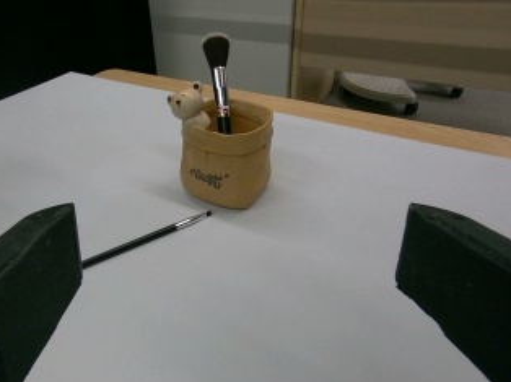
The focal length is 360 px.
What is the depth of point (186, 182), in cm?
32.8
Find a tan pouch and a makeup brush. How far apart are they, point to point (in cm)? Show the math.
Tan pouch: at (225, 163), depth ≈ 28.7 cm
Makeup brush: at (215, 43), depth ≈ 31.4 cm
Offset across the image ≈ 11.0 cm
Depth offset = 31.4 - 28.7 = 2.7 cm
Total distance = sqrt(offset across the image^2 + depth offset^2) = sqrt(11.0^2 + 2.7^2) = 11.3 cm
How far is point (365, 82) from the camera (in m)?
1.826
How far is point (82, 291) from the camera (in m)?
0.257
